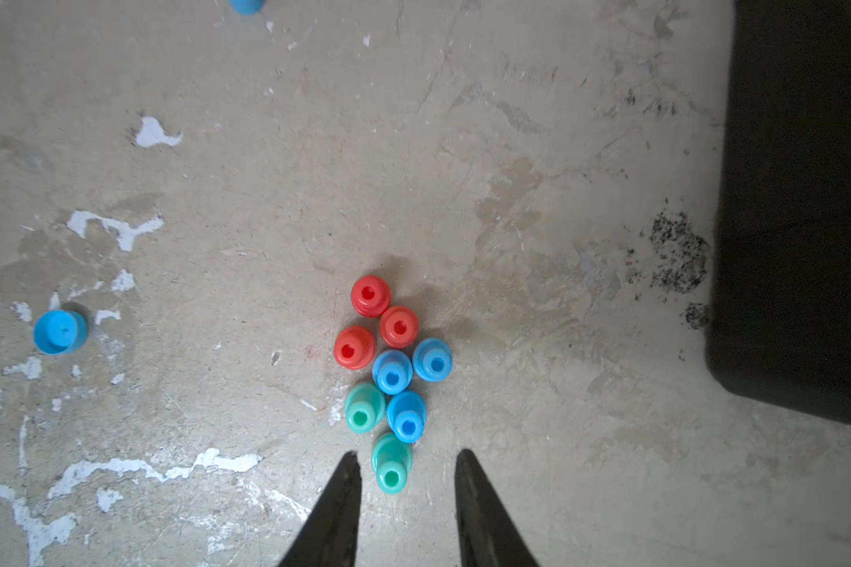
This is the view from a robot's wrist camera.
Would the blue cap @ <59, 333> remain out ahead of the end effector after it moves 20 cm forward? no
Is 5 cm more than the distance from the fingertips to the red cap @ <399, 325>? no
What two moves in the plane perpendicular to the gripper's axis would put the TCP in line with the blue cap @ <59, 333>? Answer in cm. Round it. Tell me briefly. The gripper should go 23 cm left and 3 cm down.
